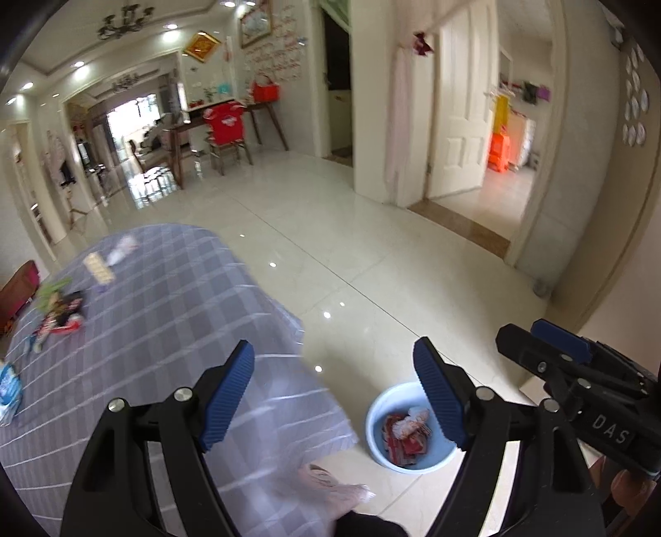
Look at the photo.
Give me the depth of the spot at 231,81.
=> Roughly 3.001 m.
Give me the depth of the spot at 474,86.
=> Roughly 1.264 m.
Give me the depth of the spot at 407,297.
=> Roughly 1.108 m.
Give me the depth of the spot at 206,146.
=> Roughly 3.201 m.
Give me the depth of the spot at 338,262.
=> Roughly 1.299 m.
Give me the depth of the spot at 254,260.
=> Roughly 1.344 m.
